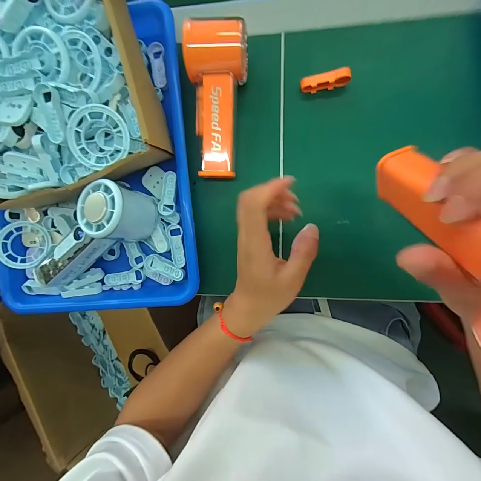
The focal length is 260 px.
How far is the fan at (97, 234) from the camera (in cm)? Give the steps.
Opposite edges: (120, 184), (57, 287)
Physical size ~ 13.1 cm
Size in pixels = sqrt((120 - 57)**2 + (287 - 184)**2) = 121 px
Distance = focal length * physical size / size in pixels = 260 * 13.1 / 121 = 28.1 cm
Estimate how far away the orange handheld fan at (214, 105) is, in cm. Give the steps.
Opposite edges: (214, 18), (214, 179)
Physical size ~ 17.2 cm
Size in pixels = 179 - 18 = 161 px
Distance = focal length * physical size / size in pixels = 260 * 17.2 / 161 = 27.8 cm
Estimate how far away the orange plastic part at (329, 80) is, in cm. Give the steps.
Opposite edges: (300, 88), (351, 74)
Physical size ~ 5.6 cm
Size in pixels = sqrt((351 - 300)**2 + (88 - 74)**2) = 53 px
Distance = focal length * physical size / size in pixels = 260 * 5.6 / 53 = 27.5 cm
